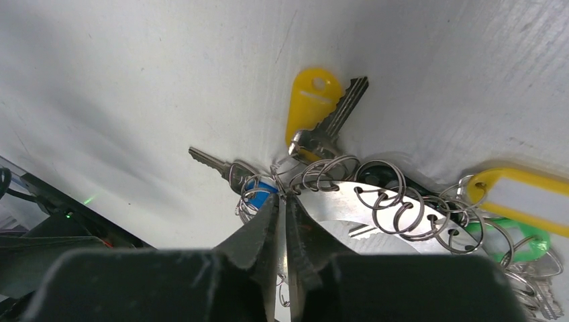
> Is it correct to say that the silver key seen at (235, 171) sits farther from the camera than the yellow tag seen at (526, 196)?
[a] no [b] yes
b
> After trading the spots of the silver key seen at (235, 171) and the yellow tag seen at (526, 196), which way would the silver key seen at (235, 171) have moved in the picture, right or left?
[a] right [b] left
a
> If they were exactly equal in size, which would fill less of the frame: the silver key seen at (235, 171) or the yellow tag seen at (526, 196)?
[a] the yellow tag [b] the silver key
b
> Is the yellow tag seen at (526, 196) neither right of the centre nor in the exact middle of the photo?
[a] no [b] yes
a
